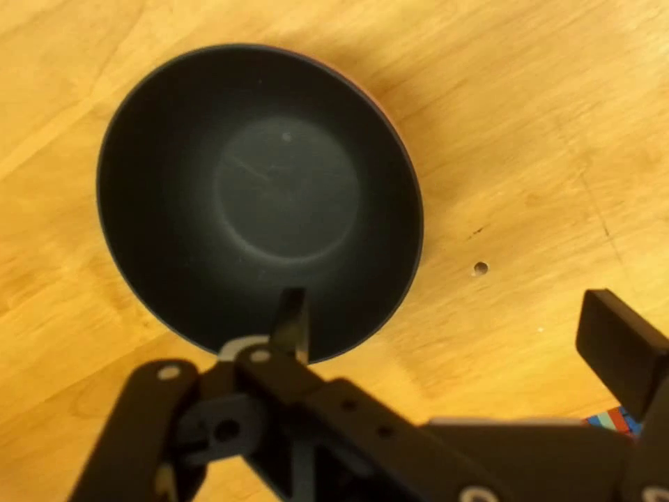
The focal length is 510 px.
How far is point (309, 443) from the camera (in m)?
0.093
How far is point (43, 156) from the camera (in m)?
0.345
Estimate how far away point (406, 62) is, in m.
0.297
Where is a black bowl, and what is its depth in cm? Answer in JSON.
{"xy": [260, 194], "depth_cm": 34.0}
